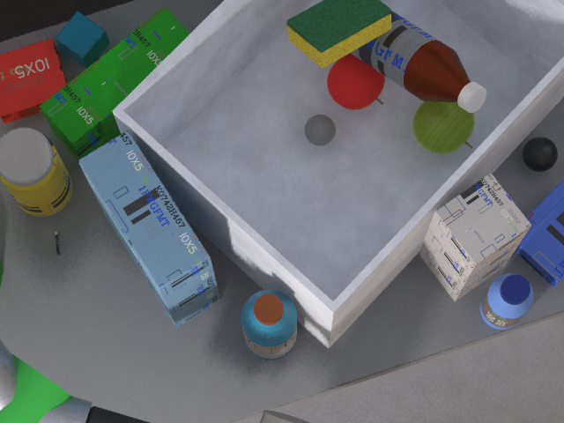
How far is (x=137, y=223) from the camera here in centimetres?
143.8

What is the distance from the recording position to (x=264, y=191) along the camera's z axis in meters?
1.669

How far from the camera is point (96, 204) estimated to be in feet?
5.478

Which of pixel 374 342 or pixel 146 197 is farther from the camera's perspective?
pixel 374 342

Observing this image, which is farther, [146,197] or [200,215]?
[200,215]

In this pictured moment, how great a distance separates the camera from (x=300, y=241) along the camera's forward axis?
165.4 cm

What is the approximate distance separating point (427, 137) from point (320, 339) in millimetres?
254

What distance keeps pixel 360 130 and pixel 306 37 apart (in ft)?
0.604

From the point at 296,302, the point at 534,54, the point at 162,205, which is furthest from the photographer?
the point at 534,54

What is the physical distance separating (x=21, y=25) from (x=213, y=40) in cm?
62.7

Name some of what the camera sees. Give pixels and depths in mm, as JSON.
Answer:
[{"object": "box", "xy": [546, 237], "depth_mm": 1627}]

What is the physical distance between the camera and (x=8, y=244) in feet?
5.441

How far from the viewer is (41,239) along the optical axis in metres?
1.660

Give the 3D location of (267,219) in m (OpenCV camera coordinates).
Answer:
(-0.016, 0.009, 1.660)

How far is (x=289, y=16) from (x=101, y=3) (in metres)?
0.488

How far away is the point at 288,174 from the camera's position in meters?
1.673

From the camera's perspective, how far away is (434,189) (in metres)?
1.668

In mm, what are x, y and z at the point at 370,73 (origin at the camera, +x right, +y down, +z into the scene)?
(99, -154, 1637)
